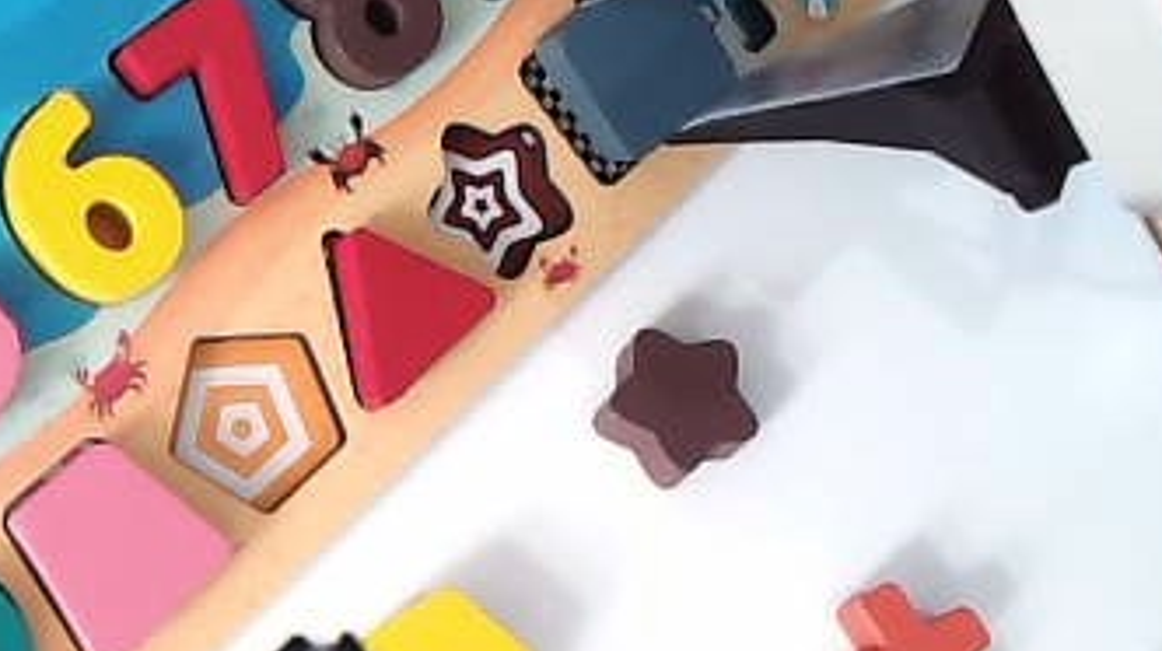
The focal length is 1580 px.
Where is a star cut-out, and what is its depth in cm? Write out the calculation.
Pixel: (680, 414)
Edges: (624, 354), (737, 448)
Size in pixels = sqrt((737 - 624)^2 + (448 - 354)^2) = 147 px
Actual size: about 3.1 cm
Depth = focal length * actual size / size in pixels = 1580 * 3.1 / 147 = 33.3 cm
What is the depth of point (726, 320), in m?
0.358
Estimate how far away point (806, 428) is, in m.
0.357
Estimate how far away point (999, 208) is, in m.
0.387
